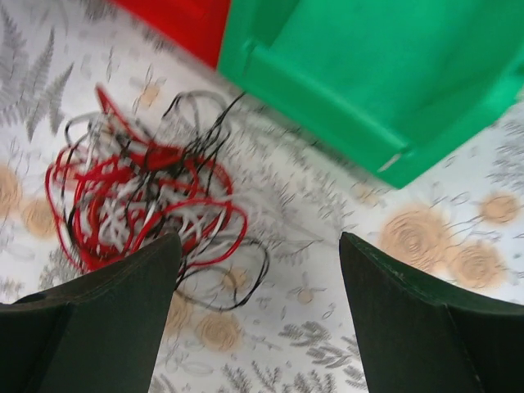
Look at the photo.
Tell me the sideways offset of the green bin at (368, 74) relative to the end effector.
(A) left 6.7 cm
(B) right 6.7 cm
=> (B) right 6.7 cm
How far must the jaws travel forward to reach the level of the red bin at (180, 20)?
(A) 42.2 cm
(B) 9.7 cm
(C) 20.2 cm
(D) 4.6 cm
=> (B) 9.7 cm
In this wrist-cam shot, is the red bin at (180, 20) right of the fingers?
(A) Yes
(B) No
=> (B) No
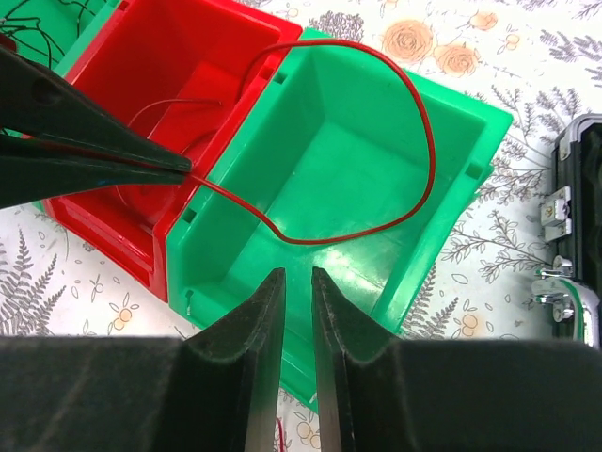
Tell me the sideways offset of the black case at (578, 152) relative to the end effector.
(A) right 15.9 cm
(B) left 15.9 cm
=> (A) right 15.9 cm
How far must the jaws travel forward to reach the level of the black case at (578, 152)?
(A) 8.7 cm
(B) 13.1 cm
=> (A) 8.7 cm
